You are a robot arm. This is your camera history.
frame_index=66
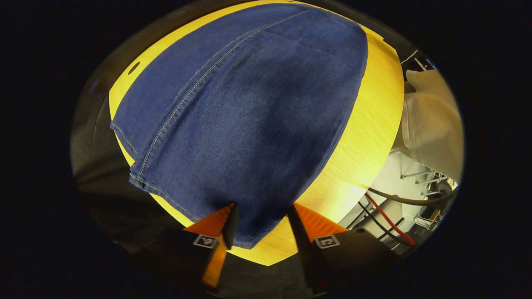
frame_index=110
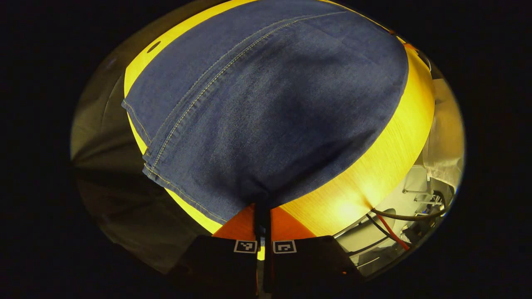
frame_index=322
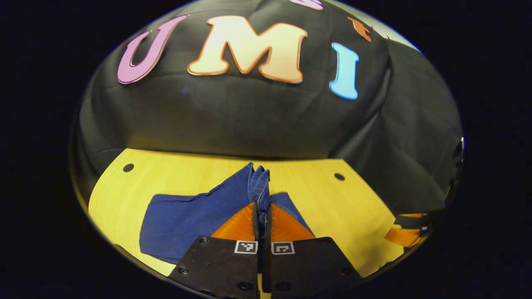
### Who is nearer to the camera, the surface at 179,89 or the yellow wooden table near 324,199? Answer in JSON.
{"value": "surface at 179,89"}

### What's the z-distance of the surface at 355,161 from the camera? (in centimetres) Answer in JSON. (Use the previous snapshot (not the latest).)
{"value_cm": 11.0}

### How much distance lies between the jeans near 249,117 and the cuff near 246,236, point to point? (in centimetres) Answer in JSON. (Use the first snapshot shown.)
{"value_cm": 15.4}

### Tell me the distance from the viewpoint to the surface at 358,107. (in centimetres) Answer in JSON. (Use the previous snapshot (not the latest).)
{"value_cm": 10.6}

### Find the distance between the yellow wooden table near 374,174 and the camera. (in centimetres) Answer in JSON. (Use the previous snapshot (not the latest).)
{"value_cm": 11.0}

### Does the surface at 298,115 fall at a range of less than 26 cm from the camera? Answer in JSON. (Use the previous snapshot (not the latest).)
{"value": true}

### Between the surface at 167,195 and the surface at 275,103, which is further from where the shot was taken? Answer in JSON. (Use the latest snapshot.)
{"value": "surface at 275,103"}

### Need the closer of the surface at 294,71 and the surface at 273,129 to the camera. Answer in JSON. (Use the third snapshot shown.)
{"value": "surface at 294,71"}

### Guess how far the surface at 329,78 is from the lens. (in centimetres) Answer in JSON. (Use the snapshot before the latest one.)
{"value_cm": 10.5}

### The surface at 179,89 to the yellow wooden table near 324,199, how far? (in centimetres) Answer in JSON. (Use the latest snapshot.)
{"value_cm": 57.3}

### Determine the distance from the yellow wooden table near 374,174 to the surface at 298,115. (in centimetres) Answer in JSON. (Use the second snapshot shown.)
{"value_cm": 11.4}

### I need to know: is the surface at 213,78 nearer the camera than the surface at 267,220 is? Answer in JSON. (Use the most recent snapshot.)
{"value": false}

